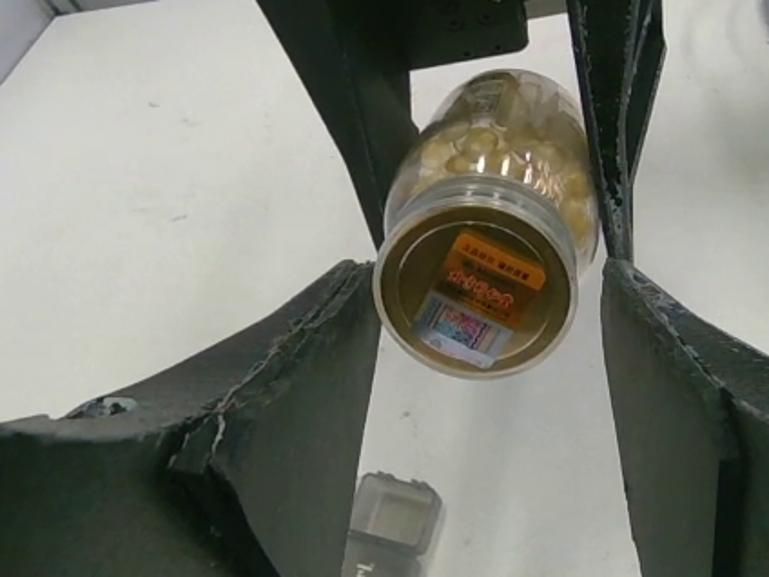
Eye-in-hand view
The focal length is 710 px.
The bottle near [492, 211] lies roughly 2.4 centimetres from the fingertips.
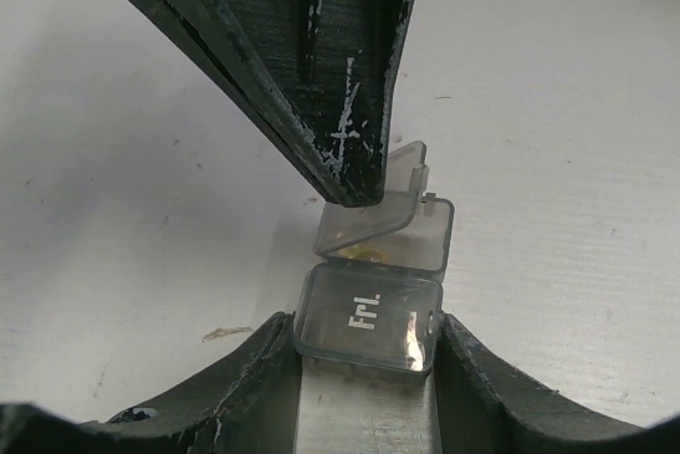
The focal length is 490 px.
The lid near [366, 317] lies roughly 1.7 centimetres from the fingertips.
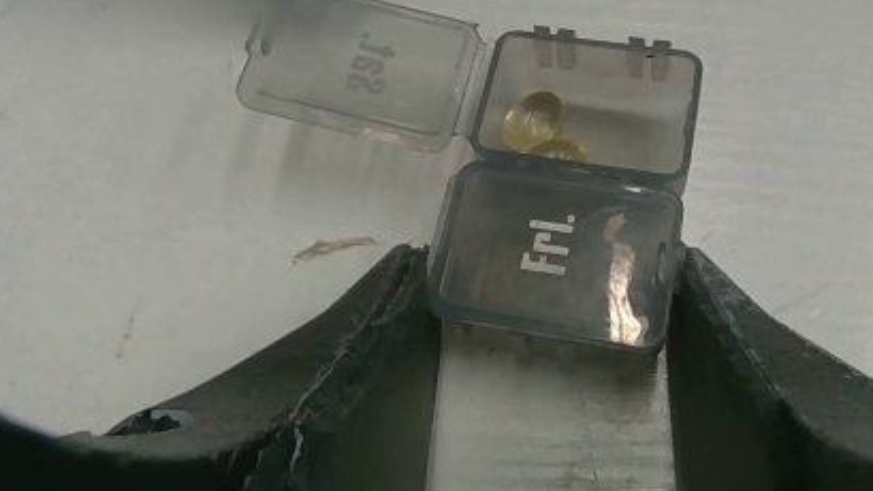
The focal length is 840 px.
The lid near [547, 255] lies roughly 1.7 centimetres from the fingertips.
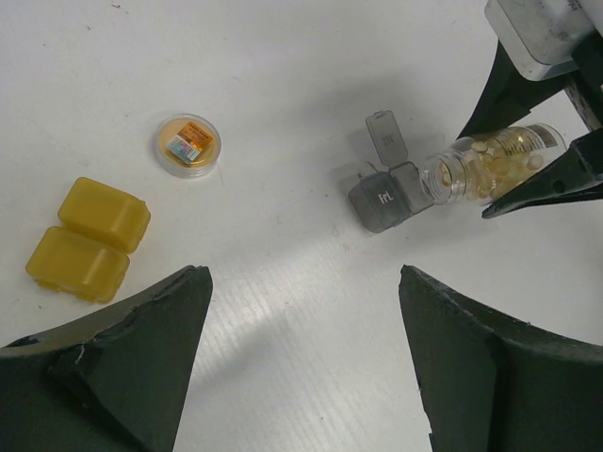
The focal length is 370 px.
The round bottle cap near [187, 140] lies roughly 12.7 centimetres from the fingertips.
